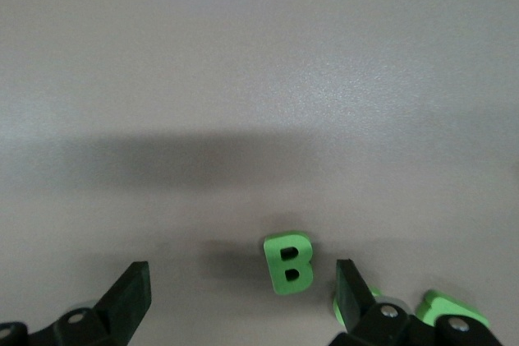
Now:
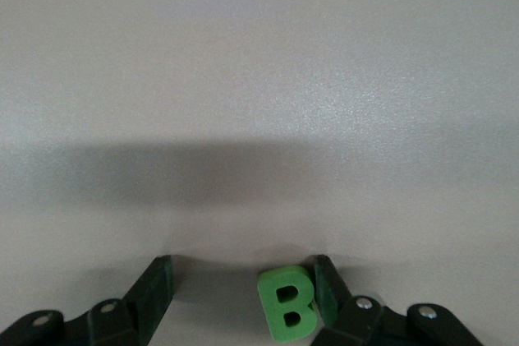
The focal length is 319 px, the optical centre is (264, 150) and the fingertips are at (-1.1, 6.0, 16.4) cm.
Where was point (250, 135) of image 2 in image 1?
[252, 118]
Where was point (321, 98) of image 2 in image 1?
[313, 85]
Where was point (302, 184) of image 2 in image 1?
[298, 160]
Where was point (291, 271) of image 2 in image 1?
[293, 235]
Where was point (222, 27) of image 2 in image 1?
[225, 23]
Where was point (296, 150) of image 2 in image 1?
[291, 131]
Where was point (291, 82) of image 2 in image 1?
[287, 71]
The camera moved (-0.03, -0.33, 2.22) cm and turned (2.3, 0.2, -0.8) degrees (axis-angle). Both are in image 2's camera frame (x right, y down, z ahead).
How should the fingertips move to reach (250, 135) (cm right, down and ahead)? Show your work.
In image 1: (252, 118)
Lens distortion: small
Corrected for the turn = (252, 118) rotated by (-2.3, -0.2, 0.8) degrees = (251, 131)
Disparity in y = 131 − 135 = -4 px, too small to triangulate
Depth ≈ 14.8 cm
Right of the camera = (x − centre x) × depth / focal length = (250 − 264) × 14.8 / 319 = -0.6 cm
Down from the camera = (y − centre y) × depth / focal length = (135 − 150) × 14.8 / 319 = -0.7 cm
From the fingertips = (right, down, depth) − fingertips = (-0.6, -0.7, 14.8) − (-1.1, 6.0, 16.4) = (0.5, -6.7, -1.6) cm
Between the fingers? no
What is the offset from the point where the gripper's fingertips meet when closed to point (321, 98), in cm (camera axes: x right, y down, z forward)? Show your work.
In image 1: (313, 85)
Lens distortion: small
Corrected for the turn = (313, 85) rotated by (-2.3, -0.2, 0.8) degrees = (312, 99)
Disparity in x = 312 − 321 = -9 px, too small to triangulate
Depth ≈ 14.7 cm
Right of the camera = (x − centre x) × depth / focal length = (321 − 264) × 14.7 / 319 = 2.6 cm
Down from the camera = (y − centre y) × depth / focal length = (98 − 150) × 14.7 / 319 = -2.4 cm
From the fingertips = (right, down, depth) − fingertips = (2.6, -2.4, 14.7) − (-1.1, 6.0, 16.4) = (3.7, -8.4, -1.7) cm
Between the fingers? no
